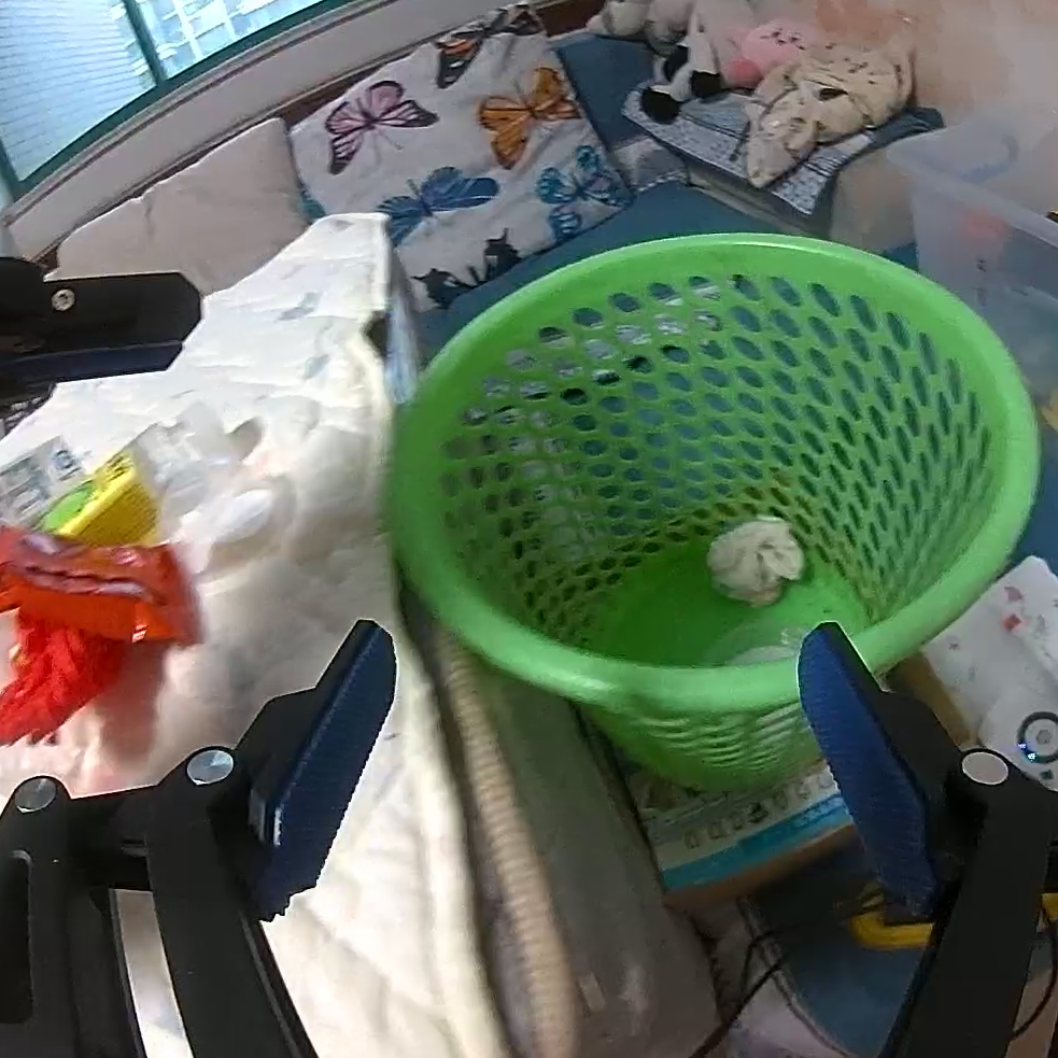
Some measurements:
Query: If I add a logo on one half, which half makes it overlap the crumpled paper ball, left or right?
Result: Right.
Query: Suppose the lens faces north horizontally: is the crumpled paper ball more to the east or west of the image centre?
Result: East.
